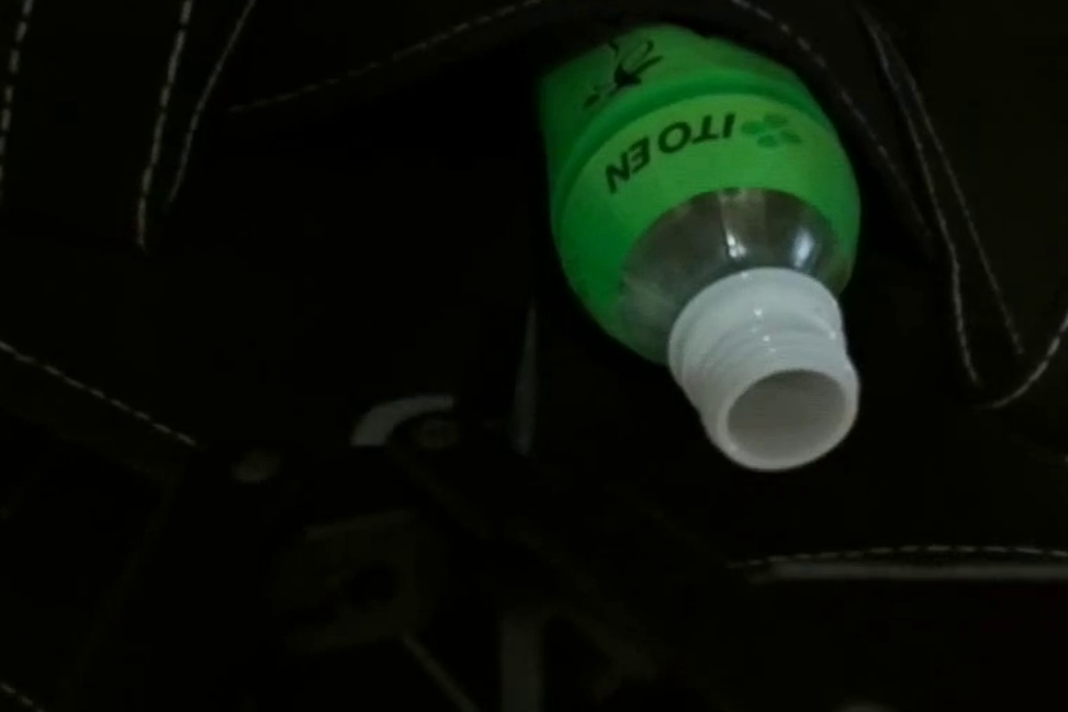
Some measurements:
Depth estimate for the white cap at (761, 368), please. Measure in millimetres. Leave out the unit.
164
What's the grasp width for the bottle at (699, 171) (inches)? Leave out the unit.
2.3
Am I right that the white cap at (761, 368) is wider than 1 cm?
yes
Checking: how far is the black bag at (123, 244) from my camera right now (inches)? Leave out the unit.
7.7
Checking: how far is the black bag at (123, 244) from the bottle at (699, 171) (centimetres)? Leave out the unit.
10.9
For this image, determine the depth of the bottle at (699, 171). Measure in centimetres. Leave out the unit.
19.0
